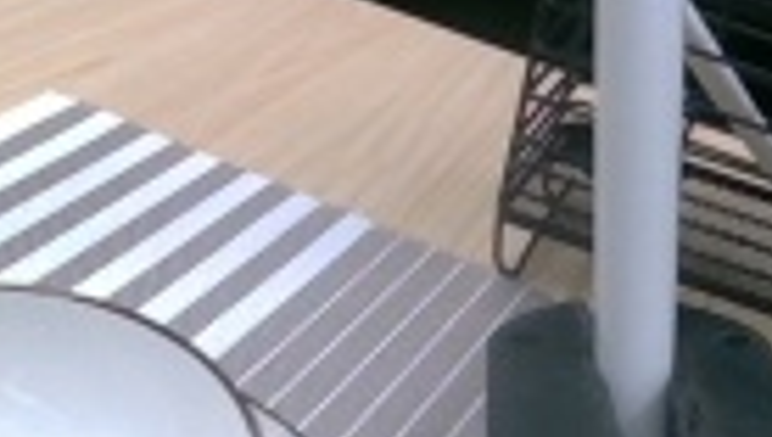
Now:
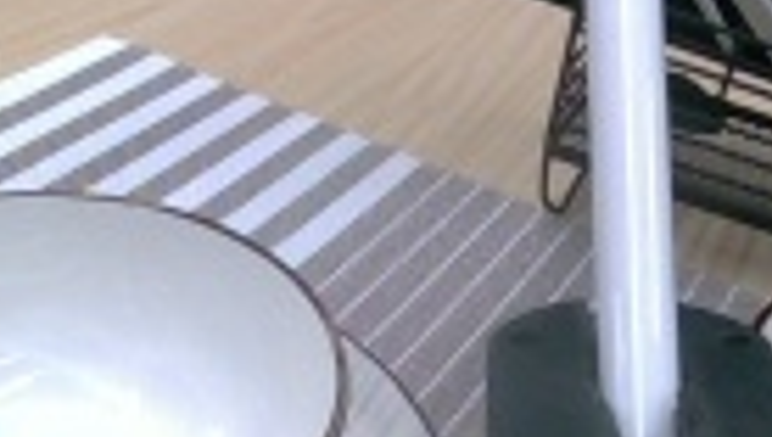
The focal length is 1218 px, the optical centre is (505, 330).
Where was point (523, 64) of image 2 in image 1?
[479, 119]
